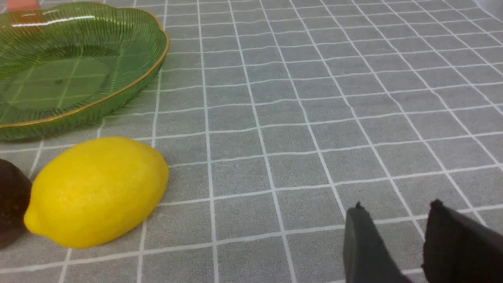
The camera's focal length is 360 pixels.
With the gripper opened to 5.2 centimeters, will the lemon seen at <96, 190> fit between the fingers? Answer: No.
